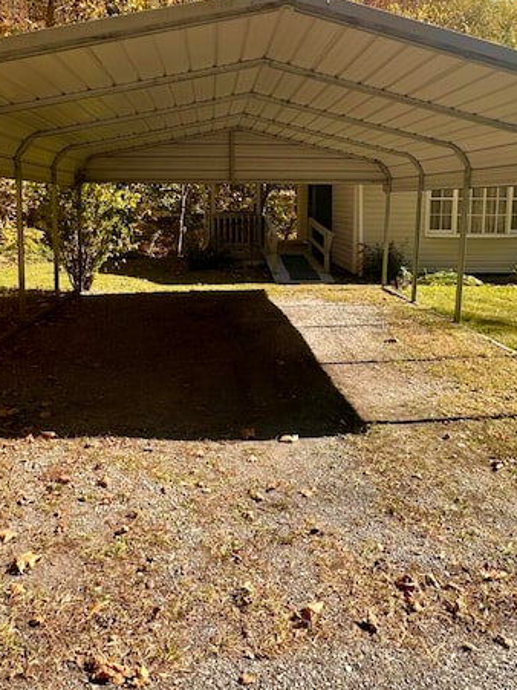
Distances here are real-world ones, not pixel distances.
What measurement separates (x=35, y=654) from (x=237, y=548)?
1.08 m

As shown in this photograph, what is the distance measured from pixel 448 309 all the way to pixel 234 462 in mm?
6720

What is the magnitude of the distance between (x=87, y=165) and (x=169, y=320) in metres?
4.16

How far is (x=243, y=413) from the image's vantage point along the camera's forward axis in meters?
5.10

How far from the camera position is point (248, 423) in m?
4.89

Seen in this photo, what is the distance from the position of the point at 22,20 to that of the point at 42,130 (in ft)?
24.8

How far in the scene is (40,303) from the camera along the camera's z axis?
959 centimetres

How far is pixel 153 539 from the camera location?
10.5 feet

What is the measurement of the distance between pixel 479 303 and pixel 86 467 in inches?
322

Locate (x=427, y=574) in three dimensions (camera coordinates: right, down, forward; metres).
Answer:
(0.82, 1.09, 2.96)

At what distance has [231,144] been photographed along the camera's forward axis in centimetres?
1105

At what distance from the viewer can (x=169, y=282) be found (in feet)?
43.9

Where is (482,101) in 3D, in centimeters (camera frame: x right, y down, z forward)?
(209, -228, 503)

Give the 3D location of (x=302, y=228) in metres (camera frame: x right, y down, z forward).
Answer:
(1.54, -4.23, 19.70)

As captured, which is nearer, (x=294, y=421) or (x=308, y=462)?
(x=308, y=462)

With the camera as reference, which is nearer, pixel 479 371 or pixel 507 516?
pixel 507 516

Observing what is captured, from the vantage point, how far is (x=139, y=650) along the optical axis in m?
2.43

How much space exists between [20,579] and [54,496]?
803 mm

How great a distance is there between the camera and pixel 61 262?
11.5 meters

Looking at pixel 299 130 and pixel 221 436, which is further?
pixel 299 130

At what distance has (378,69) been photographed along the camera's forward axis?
4.82m

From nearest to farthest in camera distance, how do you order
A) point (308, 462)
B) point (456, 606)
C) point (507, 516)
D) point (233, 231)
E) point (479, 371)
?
1. point (456, 606)
2. point (507, 516)
3. point (308, 462)
4. point (479, 371)
5. point (233, 231)

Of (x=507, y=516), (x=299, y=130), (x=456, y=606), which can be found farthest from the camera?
(x=299, y=130)
